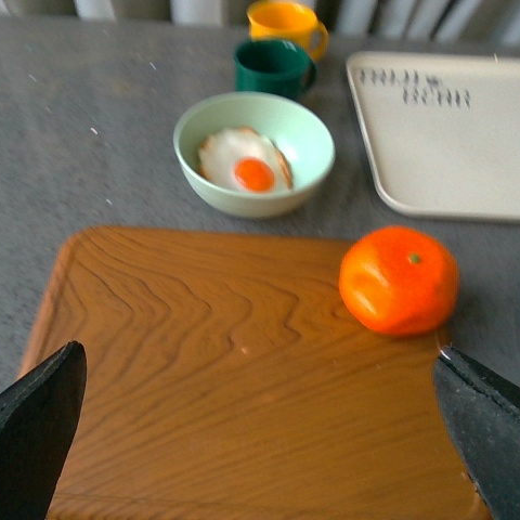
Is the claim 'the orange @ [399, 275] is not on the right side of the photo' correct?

No

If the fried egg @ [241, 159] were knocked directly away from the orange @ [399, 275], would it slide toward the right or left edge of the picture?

Left

